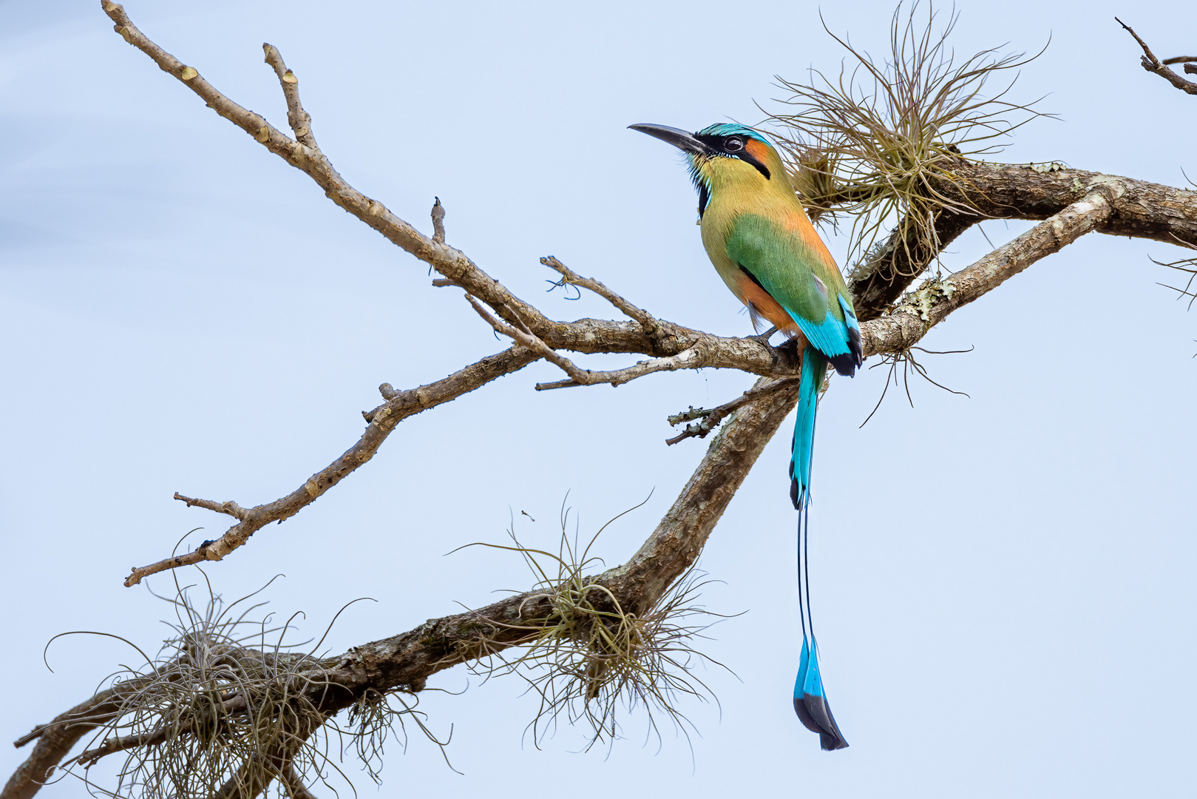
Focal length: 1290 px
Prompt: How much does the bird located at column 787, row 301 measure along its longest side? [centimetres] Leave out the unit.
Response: 32.0

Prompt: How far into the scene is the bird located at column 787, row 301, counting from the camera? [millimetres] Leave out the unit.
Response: 639

